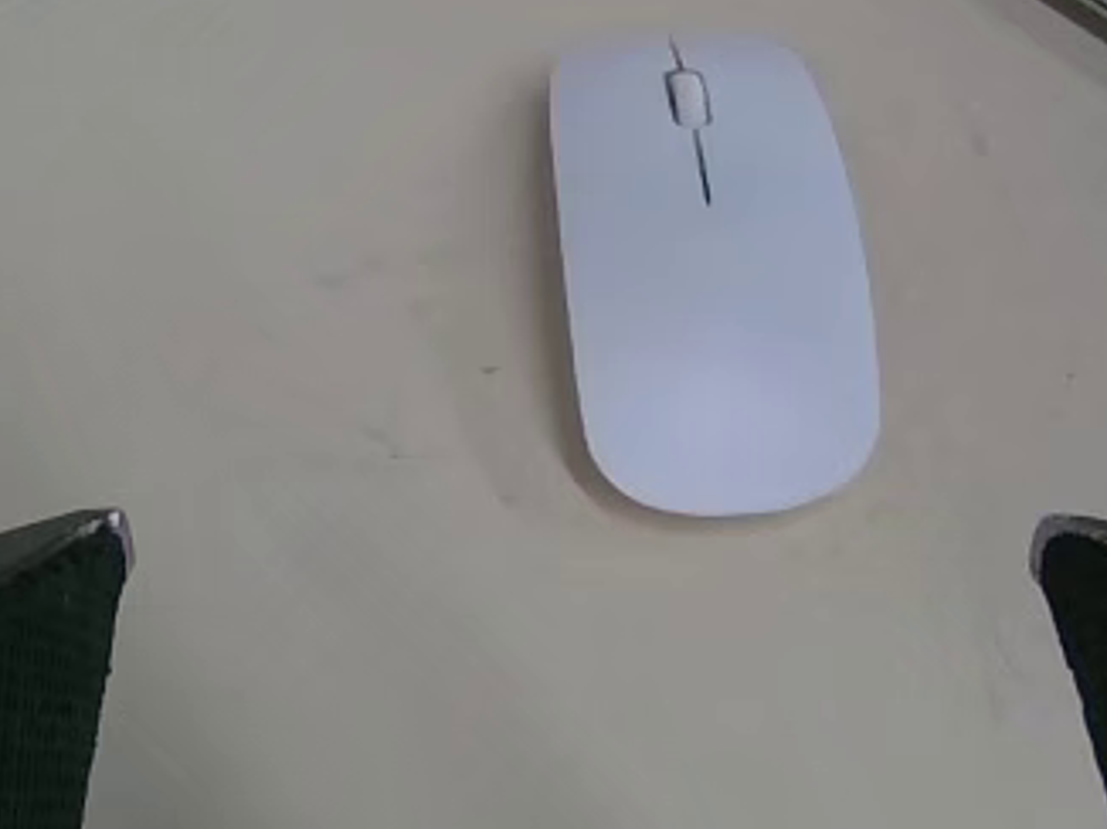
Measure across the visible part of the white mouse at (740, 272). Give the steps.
Real size ≈ 5.5 cm
Edges: (569, 290), (863, 260)
Size in pixels = √((863 - 569)² + (290 - 260)²) = 296 px
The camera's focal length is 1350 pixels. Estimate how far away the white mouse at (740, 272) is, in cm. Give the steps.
Distance from the camera = focal length × real size / size in pixels = 1350 × 5.5 / 296 = 25.1 cm
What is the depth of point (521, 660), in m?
0.233
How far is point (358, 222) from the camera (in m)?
0.281
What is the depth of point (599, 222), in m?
0.259
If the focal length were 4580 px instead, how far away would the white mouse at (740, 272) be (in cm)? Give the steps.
Distance from the camera = focal length × real size / size in pixels = 4580 × 5.5 / 296 = 85.1 cm
